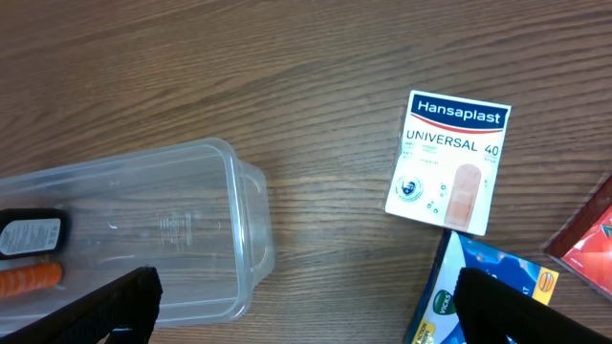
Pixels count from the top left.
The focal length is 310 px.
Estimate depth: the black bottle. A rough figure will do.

About 323 millimetres

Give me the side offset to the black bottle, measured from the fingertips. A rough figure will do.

285 millimetres left

